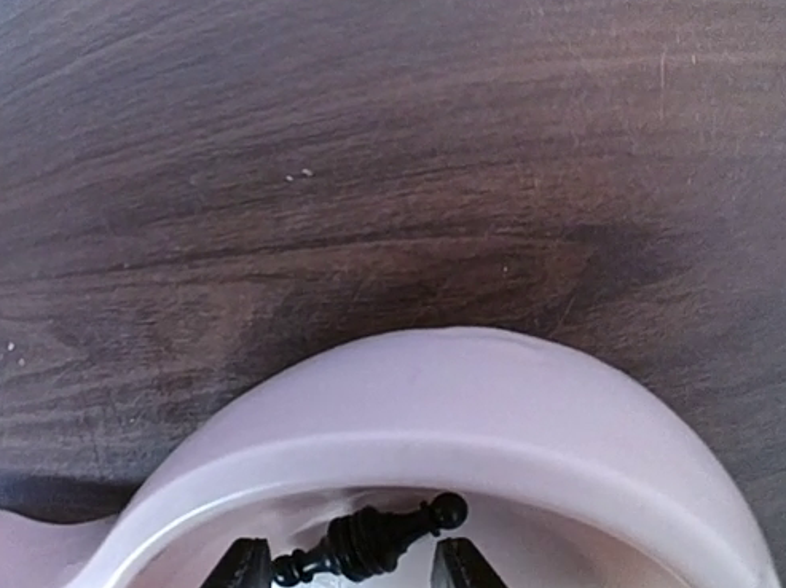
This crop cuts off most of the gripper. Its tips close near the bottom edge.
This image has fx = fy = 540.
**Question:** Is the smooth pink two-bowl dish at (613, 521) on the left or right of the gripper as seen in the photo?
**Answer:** Right.

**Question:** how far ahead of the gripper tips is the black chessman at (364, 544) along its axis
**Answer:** 0.4in.

